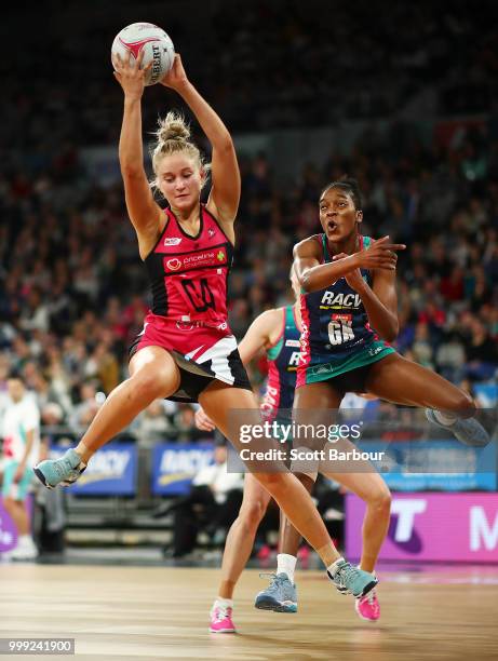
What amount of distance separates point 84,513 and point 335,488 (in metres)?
4.24

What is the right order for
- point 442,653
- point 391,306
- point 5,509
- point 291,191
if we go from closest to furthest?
point 442,653, point 391,306, point 5,509, point 291,191

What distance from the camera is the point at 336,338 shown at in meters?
6.59

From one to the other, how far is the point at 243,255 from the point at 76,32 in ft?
34.2

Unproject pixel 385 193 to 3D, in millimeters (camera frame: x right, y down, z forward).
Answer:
(2158, -2166, 18312)

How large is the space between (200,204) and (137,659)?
2.37m

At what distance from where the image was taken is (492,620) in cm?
651

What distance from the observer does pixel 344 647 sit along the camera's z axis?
5281mm

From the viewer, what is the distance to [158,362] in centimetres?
553

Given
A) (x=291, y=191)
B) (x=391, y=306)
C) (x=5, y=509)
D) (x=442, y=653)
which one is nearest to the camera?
(x=442, y=653)

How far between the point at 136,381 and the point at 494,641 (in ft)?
6.88

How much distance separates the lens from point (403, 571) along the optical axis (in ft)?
36.1

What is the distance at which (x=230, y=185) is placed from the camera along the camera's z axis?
19.5 feet

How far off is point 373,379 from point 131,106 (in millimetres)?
2069

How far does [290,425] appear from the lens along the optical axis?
7.76 meters

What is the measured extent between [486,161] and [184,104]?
26.6 feet

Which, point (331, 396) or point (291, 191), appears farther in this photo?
point (291, 191)

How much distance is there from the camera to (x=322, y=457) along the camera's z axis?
262 inches

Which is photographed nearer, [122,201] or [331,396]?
[331,396]

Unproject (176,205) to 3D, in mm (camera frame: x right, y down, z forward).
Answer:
(-367, -633, 5863)

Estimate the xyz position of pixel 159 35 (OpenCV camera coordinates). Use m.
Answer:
(-0.45, -1.49, 5.82)

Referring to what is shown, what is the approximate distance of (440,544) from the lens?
1228 centimetres

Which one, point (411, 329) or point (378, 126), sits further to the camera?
point (378, 126)
